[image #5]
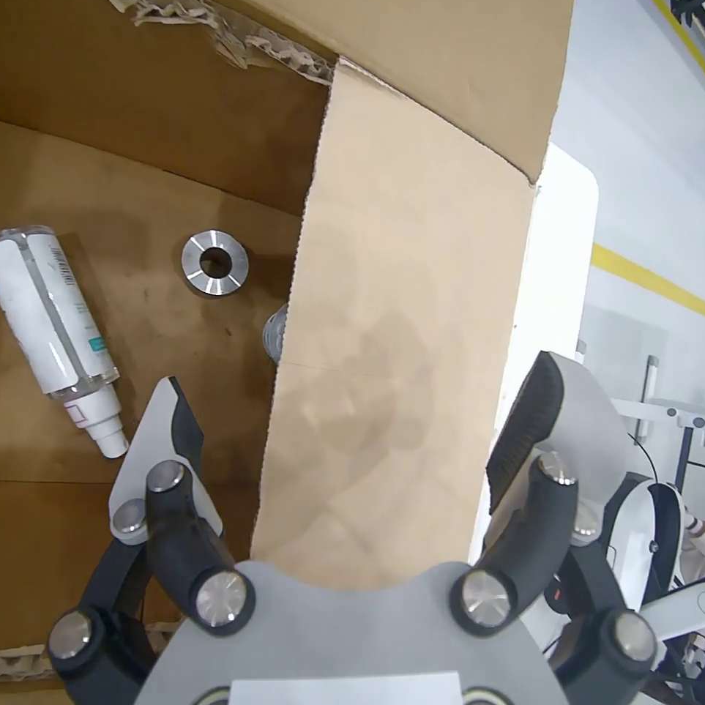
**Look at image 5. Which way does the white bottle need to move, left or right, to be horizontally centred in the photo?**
right

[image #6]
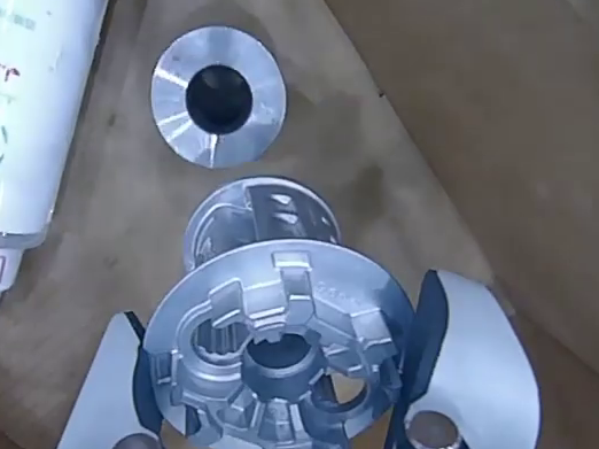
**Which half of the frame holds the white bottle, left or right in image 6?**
left

